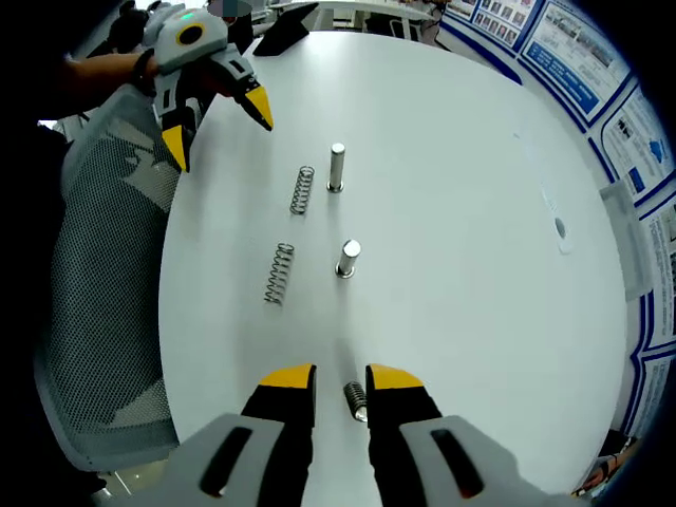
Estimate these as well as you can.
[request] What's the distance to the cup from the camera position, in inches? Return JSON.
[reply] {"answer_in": null}
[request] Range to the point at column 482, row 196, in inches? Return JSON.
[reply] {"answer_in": 9.5}
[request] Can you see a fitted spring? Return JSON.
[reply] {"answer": true}
